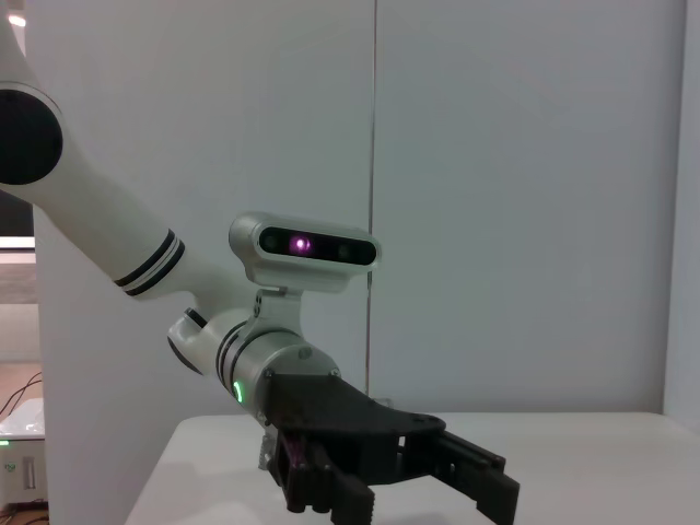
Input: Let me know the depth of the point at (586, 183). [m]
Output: That's 0.78 m.
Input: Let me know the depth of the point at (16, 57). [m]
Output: That's 0.36 m.
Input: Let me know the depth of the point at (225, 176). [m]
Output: That's 0.73 m.
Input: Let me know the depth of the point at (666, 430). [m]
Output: That's 0.78 m.
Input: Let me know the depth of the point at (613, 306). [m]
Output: That's 0.81 m.
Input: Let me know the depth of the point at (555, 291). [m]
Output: That's 0.79 m.
